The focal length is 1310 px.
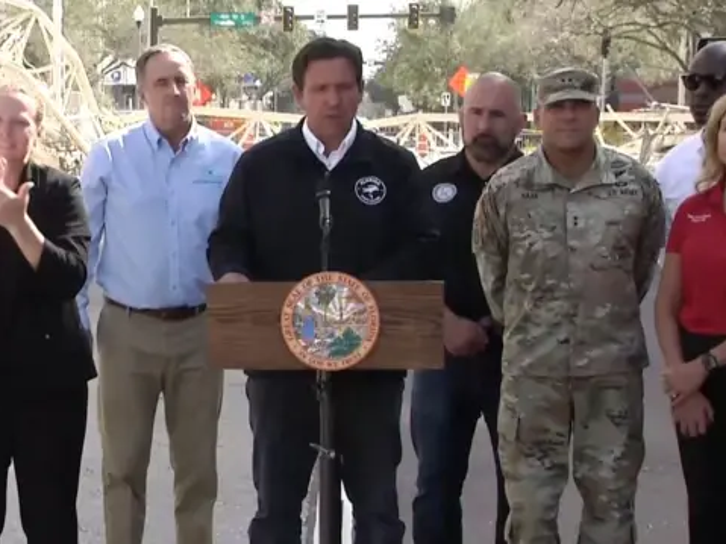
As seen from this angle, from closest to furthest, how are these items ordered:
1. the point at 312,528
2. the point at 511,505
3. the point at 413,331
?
1. the point at 413,331
2. the point at 511,505
3. the point at 312,528

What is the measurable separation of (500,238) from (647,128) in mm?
38771

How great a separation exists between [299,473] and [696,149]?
2.03 meters

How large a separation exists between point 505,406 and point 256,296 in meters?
1.13

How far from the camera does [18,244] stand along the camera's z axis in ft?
14.0

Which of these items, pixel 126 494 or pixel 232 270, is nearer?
pixel 232 270

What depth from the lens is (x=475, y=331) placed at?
16.3 ft

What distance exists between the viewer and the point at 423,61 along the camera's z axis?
76377 millimetres

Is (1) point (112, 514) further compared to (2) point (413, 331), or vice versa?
(1) point (112, 514)

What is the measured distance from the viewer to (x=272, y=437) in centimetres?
428

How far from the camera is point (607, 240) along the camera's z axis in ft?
14.3

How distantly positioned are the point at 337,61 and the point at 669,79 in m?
61.2

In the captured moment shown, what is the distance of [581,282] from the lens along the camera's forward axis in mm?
4356

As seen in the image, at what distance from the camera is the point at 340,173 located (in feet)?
14.1

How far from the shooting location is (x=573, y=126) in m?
4.39

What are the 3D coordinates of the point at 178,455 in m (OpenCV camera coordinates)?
(-0.73, 0.73, 5.19)

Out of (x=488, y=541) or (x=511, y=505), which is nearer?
(x=511, y=505)

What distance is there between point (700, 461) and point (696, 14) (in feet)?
112

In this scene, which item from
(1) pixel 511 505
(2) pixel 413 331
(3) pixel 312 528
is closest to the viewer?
(2) pixel 413 331

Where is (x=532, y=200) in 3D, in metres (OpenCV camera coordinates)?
(0.57, -0.24, 4.42)

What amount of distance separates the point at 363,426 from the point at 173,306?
1.15 metres

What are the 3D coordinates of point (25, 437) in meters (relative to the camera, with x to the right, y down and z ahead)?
(-1.15, 0.56, 4.46)

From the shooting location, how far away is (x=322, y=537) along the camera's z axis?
161 inches
